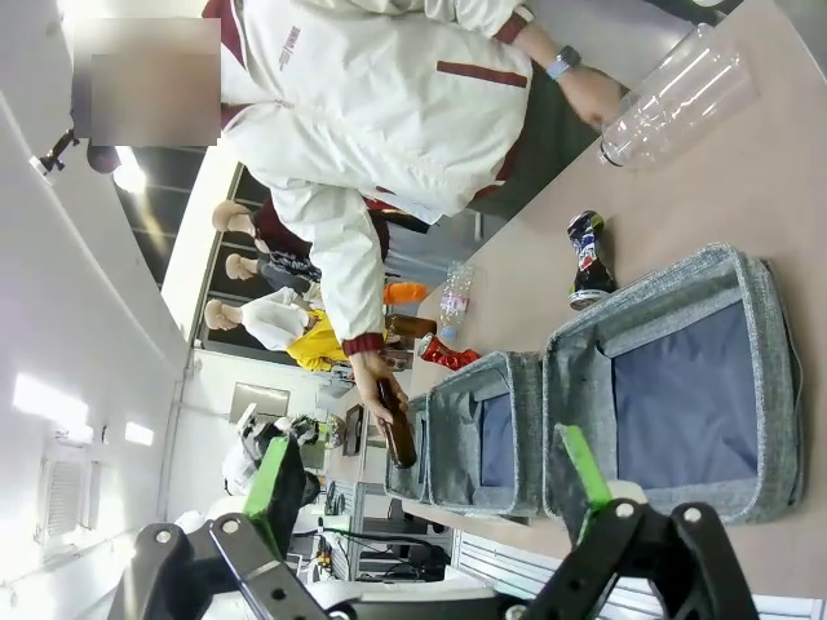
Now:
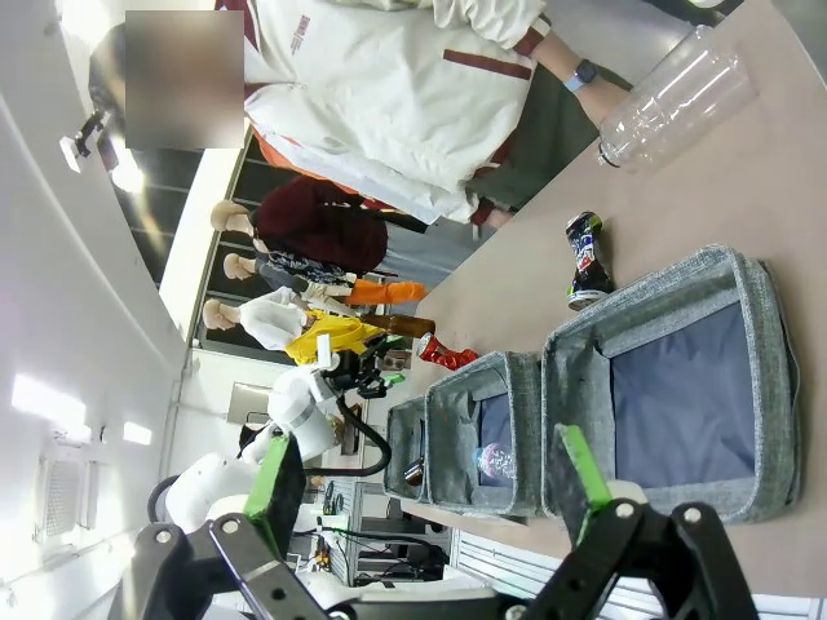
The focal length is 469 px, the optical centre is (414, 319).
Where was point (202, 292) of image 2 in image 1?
[204, 292]
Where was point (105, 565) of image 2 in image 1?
[106, 565]
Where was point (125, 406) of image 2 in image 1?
[127, 406]
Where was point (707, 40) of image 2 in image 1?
[708, 39]
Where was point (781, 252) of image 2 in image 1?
[784, 251]
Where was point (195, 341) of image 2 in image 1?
[197, 342]
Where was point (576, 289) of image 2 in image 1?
[578, 289]
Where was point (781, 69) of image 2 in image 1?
[782, 67]
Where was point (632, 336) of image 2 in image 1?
[634, 336]
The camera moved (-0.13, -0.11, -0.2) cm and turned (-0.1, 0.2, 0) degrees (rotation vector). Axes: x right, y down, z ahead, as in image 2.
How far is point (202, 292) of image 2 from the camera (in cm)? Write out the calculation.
Match in image 1: (204, 292)
Lens distortion: too large to triangulate
Depth ≈ 527.3 cm
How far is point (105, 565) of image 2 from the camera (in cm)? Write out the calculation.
Match in image 1: (106, 565)
Lens distortion: too large to triangulate
Depth ≈ 276.7 cm
